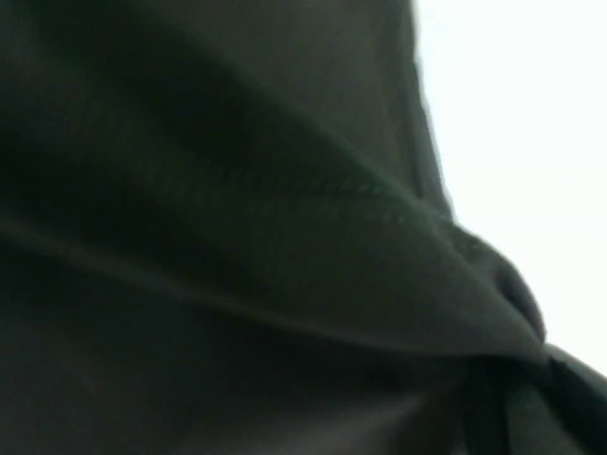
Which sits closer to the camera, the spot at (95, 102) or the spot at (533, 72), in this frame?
the spot at (95, 102)
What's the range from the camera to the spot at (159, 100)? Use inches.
roughly 5.9 inches
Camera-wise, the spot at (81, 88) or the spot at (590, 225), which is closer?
the spot at (81, 88)
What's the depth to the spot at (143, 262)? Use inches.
roughly 6.1 inches
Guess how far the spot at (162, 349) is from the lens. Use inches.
roughly 6.4 inches
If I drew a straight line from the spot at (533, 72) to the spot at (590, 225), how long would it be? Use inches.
roughly 3.0 inches
